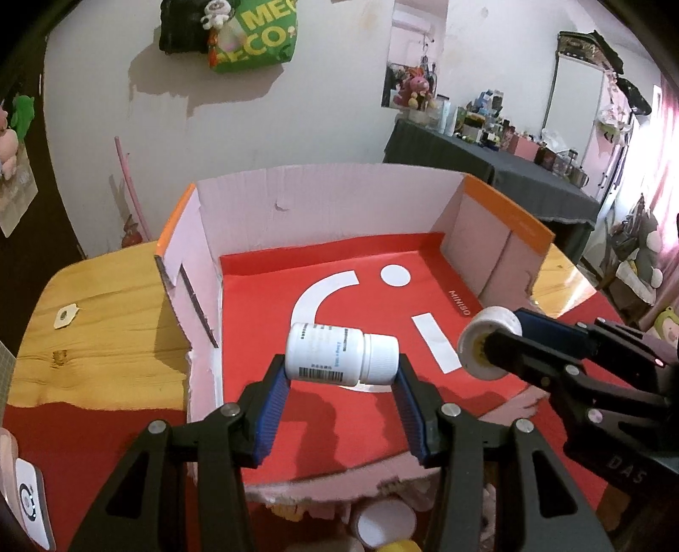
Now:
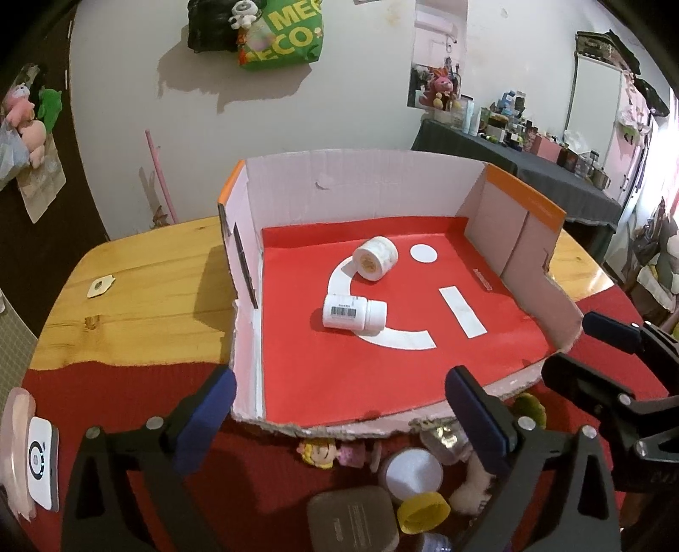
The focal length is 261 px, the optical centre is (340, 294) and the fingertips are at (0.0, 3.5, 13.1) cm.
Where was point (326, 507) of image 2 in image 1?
out of view
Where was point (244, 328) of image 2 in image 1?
[200, 379]
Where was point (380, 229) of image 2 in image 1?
[349, 250]
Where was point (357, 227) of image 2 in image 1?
[323, 250]
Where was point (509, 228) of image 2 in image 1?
[489, 246]
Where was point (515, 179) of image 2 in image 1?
[496, 193]
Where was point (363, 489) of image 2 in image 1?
[334, 543]
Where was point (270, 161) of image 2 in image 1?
[224, 182]
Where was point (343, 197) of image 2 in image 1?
[306, 218]
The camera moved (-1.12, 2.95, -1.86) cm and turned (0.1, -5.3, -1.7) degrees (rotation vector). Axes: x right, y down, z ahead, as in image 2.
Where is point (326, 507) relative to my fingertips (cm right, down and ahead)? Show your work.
In image 1: out of view, so can't triangulate
Depth ≈ 10.7 cm
Right of the camera ≈ -0.8 cm
Down from the camera ≈ 11.6 cm
From the fingertips = (right, down, depth) - fingertips = (-0.8, 11.6, 10.7) - (0.0, 3.5, 13.1) = (-0.8, 8.1, -2.4) cm
Is that point where the fingertips would close? no
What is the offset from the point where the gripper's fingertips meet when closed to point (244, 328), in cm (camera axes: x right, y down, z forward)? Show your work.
In image 1: (200, 379)
Lens distortion: too large to triangulate
Depth ≈ 17.2 cm
Right of the camera ≈ -6.7 cm
Down from the camera ≈ 2.4 cm
From the fingertips = (right, down, depth) - fingertips = (-6.7, 2.4, 17.2) - (0.0, 3.5, 13.1) = (-6.7, -1.1, 4.1) cm
Is that point where the fingertips would close? no
